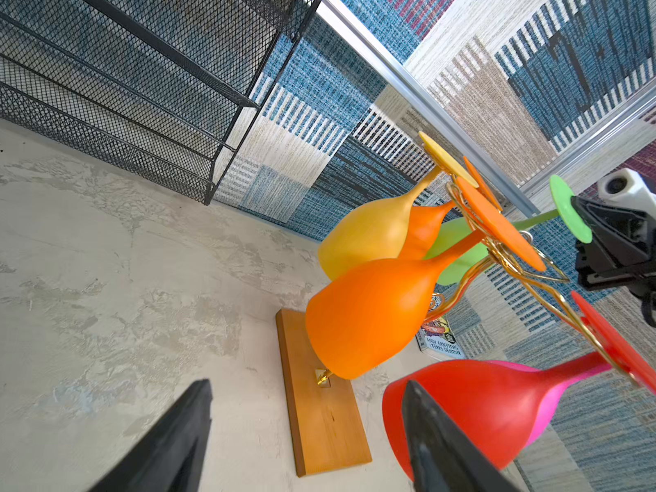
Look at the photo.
I need to know which of the point at (154, 311) and the point at (600, 462) is farther from the camera.
=> The point at (600, 462).
Kindly provide the distance between the point at (310, 217) and the point at (472, 95).
=> 16.6 in.
I want to know how far the point at (310, 217) is from the camera.
=> 27.2 in.
I'd like the distance from the camera to the point at (25, 253).
=> 11.3 in.
Which is at less depth: the point at (366, 321) or the point at (472, 95)?
=> The point at (366, 321).
Let me know the depth of the point at (37, 222).
=> 12.4 in.
Between the point at (366, 321) and the point at (600, 462), how far is it?
=> 30.1 in.
